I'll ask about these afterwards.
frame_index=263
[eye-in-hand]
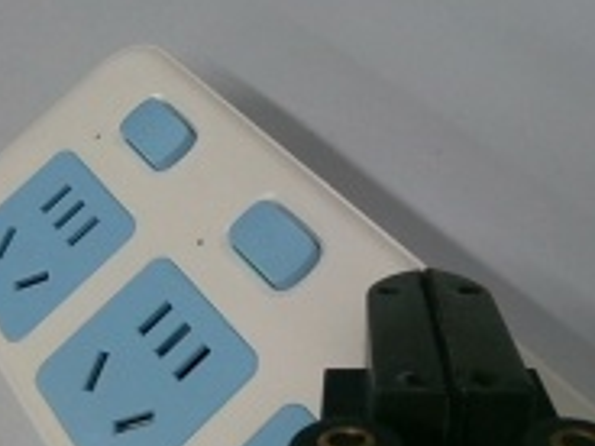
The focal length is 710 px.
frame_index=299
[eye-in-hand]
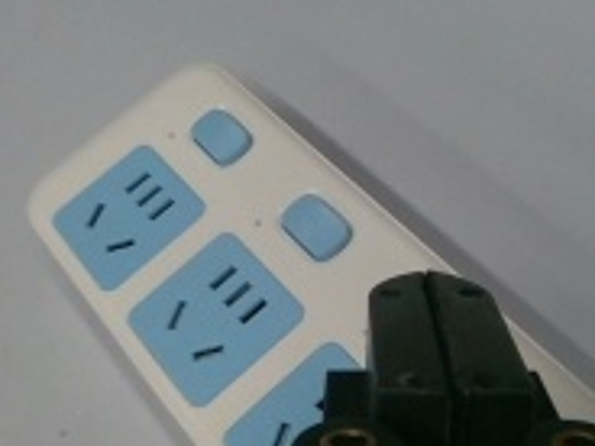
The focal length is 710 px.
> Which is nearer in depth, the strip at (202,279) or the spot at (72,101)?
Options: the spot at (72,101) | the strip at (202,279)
the strip at (202,279)
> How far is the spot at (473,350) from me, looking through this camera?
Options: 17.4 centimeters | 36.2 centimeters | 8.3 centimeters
8.3 centimeters
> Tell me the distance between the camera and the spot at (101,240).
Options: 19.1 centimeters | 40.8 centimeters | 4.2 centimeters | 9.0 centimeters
19.1 centimeters
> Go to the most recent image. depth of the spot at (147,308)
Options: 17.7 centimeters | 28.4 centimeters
17.7 centimeters
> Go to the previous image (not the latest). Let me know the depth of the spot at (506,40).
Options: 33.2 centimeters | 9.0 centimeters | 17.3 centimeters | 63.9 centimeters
17.3 centimeters
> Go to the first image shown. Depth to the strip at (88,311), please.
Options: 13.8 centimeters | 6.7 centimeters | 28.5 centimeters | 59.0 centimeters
13.8 centimeters
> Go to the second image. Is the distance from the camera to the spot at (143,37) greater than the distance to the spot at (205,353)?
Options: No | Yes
Yes
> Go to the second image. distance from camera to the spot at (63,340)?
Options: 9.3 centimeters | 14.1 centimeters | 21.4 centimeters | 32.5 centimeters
21.4 centimeters
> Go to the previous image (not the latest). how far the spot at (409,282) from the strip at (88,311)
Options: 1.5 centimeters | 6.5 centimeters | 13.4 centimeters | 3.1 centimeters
6.5 centimeters
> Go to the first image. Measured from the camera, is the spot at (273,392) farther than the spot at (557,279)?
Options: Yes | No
No
